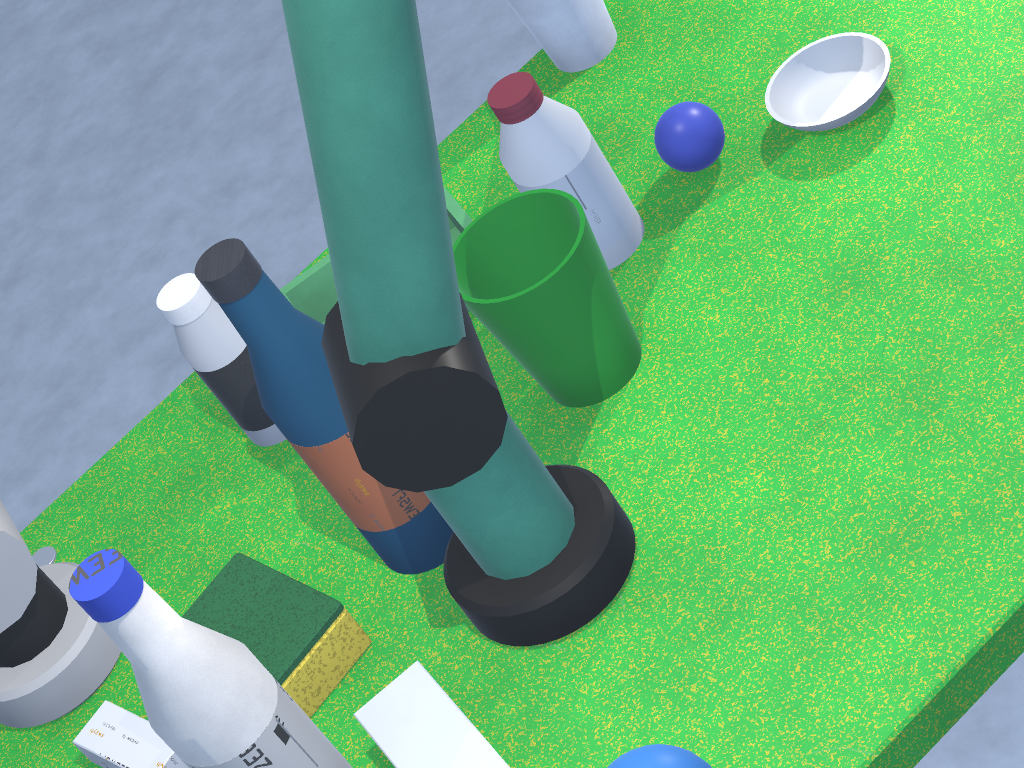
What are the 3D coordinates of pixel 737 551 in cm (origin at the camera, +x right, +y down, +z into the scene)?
(11.8, 8.8, 131.7)

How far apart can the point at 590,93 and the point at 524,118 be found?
7.98 inches

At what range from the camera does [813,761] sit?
3.951ft

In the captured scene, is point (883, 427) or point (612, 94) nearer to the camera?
point (883, 427)

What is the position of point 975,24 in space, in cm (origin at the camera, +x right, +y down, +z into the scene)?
(27.8, -21.6, 151.4)

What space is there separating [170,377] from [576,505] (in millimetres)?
1780

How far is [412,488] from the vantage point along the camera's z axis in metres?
1.252

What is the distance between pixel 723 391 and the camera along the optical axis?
1402mm

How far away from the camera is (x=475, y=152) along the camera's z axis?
1.660 metres

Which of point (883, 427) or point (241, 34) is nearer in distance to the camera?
point (883, 427)

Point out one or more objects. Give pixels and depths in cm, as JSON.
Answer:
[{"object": "box", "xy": [124, 741], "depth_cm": 140.2}, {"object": "bottle", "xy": [316, 410], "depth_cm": 132.6}]

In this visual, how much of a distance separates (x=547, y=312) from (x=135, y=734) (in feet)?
1.077

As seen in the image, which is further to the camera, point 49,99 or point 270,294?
point 49,99

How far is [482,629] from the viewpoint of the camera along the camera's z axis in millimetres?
1345

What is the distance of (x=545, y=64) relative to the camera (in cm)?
169.0

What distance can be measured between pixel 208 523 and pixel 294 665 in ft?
0.642

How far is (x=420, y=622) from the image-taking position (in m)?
1.390

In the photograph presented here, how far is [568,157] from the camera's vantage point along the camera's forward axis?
146.2cm
